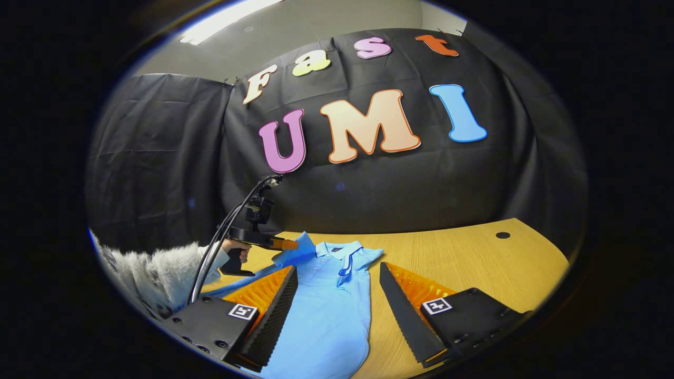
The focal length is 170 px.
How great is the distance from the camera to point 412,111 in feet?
1.74

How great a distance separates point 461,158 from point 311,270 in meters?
0.66

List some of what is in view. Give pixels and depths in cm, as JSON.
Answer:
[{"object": "black cloth wall", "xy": [368, 189], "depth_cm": 64.7}]

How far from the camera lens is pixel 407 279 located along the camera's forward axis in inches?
4.17

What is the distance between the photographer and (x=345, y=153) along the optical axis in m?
0.66

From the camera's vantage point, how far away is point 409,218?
60.6 cm

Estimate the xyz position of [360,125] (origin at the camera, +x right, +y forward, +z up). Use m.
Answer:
(0.096, 0.616, 0.313)

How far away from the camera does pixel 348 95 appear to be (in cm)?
61.6

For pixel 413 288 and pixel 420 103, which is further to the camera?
pixel 420 103

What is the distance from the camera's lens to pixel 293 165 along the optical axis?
0.74 meters

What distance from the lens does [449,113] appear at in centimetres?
46.5

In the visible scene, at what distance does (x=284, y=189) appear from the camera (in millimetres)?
788

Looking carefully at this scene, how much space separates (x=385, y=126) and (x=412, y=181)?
26.2 cm

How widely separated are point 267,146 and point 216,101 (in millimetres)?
663

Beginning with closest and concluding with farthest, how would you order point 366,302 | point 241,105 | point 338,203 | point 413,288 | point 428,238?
point 413,288 < point 366,302 < point 428,238 < point 338,203 < point 241,105

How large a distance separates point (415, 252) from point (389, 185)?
30.0cm

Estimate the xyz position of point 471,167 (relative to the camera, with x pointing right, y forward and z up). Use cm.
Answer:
(50.1, 47.0, 11.4)
